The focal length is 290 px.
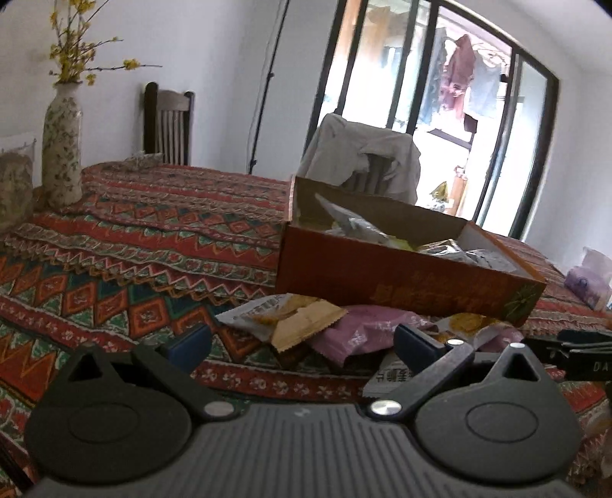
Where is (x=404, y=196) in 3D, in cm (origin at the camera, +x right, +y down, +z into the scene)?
(45.8, -27.0, 123.0)

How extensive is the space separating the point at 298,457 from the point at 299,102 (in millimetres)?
2033

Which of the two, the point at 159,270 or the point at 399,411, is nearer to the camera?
the point at 399,411

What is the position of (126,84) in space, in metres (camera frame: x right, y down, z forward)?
(-0.473, -0.456, 0.549)

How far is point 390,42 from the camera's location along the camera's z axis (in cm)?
179.3

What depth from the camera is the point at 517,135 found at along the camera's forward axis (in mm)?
2132

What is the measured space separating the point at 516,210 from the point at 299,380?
3068 mm

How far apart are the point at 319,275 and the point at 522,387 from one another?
19.4 centimetres

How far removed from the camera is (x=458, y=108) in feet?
8.977

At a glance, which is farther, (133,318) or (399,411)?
(133,318)

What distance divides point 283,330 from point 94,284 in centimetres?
17.5

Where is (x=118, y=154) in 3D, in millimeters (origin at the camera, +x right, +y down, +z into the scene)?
(-511, -280, 634)

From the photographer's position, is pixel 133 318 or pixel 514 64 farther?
pixel 514 64

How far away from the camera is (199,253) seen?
0.967ft

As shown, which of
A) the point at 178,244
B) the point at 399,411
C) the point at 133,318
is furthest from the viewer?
the point at 178,244

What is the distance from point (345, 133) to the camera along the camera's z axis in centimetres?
117.4

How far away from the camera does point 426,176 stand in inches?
142.06

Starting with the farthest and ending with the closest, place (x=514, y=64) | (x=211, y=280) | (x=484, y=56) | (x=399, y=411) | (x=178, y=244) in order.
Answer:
(x=484, y=56), (x=514, y=64), (x=178, y=244), (x=211, y=280), (x=399, y=411)

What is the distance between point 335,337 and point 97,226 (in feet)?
1.033

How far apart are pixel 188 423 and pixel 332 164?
49.17 inches

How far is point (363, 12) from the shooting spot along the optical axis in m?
1.514

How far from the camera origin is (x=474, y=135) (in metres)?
3.339

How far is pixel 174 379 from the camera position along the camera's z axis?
70 mm
